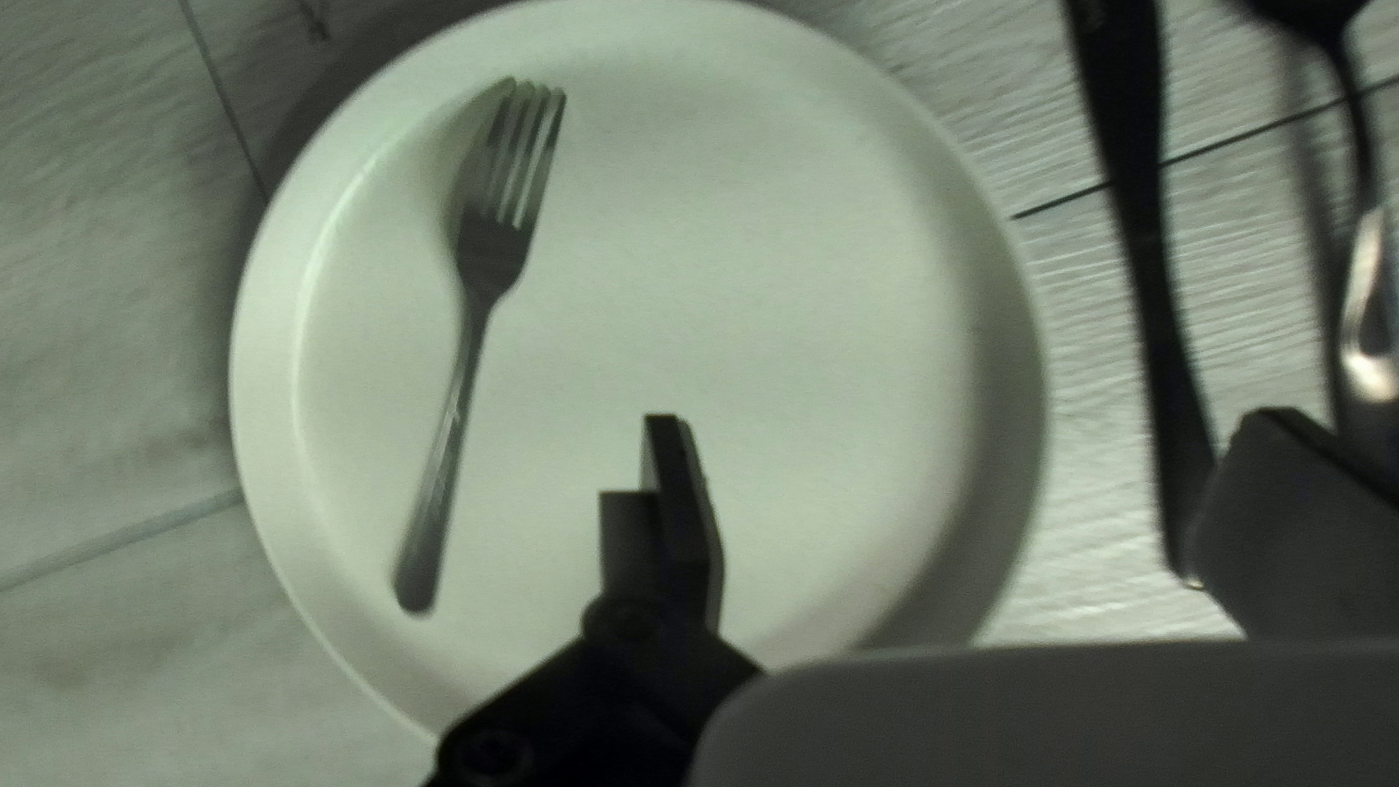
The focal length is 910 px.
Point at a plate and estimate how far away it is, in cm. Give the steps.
Position in the image: (793, 270)
Opposite edges: (231, 411), (1020, 272)
Span in the image = √((1020 - 231)² + (411 - 272)²) = 801 px
Physical span ≈ 24.2 cm
Distance from the camera = focal length × physical span / span in the image = 910 × 24.2 / 801 = 27.5 cm
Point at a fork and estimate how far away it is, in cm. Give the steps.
Position in the image: (468, 354)
Opposite edges: (397, 599), (526, 82)
Span in the image = √((526 - 397)² + (599 - 82)²) = 533 px
Physical span ≈ 18.0 cm
Distance from the camera = focal length × physical span / span in the image = 910 × 18.0 / 533 = 30.7 cm
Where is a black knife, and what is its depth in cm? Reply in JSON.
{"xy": [1138, 254], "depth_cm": 26.1}
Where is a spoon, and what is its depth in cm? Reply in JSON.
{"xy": [1368, 222], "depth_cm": 24.8}
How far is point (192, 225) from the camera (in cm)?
30.9
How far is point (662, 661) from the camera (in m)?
0.103
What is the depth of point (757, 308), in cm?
28.2
